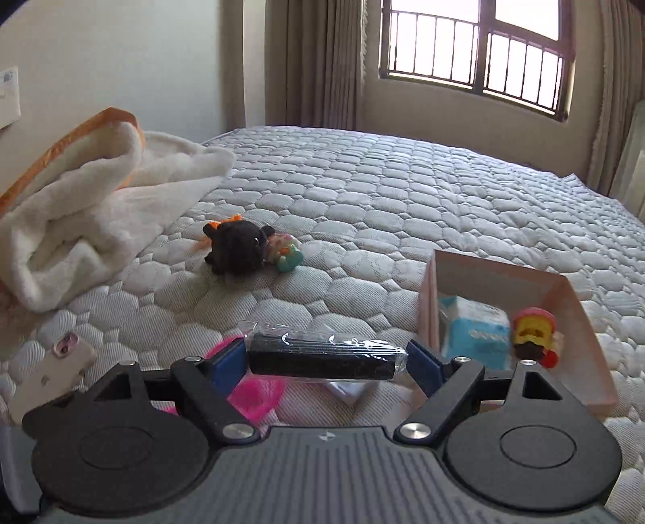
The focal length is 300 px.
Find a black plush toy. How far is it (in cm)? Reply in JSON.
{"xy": [238, 244], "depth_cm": 36.1}
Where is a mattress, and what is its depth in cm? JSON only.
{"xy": [368, 204], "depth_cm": 57.5}
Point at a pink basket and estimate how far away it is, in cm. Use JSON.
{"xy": [254, 397], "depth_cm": 24.2}
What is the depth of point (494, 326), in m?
0.251
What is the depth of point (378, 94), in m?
1.728
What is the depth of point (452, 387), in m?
0.073
